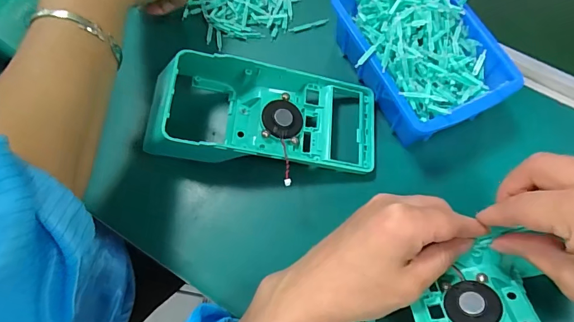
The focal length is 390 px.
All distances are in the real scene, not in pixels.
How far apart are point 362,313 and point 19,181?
20.1cm

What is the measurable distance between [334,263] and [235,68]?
0.175 metres

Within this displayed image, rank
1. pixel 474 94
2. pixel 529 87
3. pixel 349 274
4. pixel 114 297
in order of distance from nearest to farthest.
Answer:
pixel 349 274 → pixel 474 94 → pixel 529 87 → pixel 114 297

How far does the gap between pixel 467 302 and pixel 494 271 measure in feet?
0.135

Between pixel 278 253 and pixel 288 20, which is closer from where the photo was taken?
pixel 278 253

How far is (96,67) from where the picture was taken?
0.801 ft

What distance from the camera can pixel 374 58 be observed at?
0.305 meters

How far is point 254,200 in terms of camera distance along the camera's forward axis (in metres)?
0.325

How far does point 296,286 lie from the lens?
253 millimetres

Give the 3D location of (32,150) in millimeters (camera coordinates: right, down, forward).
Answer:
(-125, -5, 194)

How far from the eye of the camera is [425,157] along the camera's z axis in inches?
13.11

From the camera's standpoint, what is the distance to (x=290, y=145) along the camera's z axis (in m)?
0.322

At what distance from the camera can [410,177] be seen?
1.078 ft

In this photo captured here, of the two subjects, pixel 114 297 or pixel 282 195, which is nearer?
pixel 282 195

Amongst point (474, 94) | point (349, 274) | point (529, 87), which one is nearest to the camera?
point (349, 274)

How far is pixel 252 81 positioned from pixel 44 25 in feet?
0.495

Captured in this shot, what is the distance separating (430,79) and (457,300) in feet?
0.531

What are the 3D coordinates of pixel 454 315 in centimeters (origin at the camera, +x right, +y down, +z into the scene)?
(11.1, 10.2, 26.0)

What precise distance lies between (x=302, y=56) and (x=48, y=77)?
0.712ft

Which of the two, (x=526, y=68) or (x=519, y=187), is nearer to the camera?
(x=519, y=187)

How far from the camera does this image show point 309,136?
0.321 meters

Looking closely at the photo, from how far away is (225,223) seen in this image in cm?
32.2

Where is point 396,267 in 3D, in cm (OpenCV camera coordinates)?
(6.7, 6.5, 24.1)
